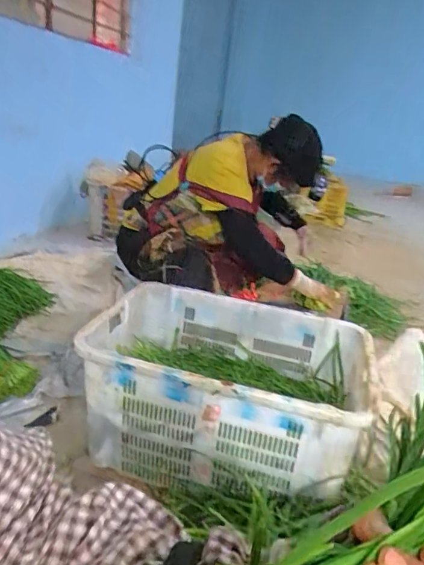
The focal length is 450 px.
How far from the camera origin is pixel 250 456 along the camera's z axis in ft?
3.216

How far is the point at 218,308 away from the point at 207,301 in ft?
0.126

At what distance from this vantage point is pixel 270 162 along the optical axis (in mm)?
1340

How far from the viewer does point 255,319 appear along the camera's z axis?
1.321 meters

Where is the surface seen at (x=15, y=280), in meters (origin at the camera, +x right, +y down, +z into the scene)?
(-0.779, -0.008, 1.800)

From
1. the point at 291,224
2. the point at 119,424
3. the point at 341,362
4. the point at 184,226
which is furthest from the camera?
the point at 291,224

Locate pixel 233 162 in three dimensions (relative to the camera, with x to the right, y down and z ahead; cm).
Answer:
(6.3, -34.2, 130.1)

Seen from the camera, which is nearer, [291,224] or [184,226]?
[184,226]

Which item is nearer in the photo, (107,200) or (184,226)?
(184,226)

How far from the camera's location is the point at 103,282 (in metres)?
2.139

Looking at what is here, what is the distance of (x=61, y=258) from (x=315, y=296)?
124.6 cm

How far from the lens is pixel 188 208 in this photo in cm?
142.0

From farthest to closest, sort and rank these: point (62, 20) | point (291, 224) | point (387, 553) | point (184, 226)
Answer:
point (62, 20) > point (291, 224) > point (184, 226) > point (387, 553)

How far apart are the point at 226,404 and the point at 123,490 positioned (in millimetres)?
598

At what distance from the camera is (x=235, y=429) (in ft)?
3.170

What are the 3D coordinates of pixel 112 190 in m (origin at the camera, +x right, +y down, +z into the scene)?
(-0.538, -0.499, 2.453)

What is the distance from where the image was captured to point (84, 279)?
81.37 inches

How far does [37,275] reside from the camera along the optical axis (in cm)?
198.4

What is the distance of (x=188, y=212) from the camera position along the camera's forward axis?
4.700 ft

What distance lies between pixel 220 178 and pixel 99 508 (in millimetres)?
1118

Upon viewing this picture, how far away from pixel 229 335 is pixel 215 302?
11.1 centimetres

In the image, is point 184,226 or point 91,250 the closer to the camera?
point 184,226

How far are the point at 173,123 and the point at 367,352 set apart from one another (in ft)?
6.729
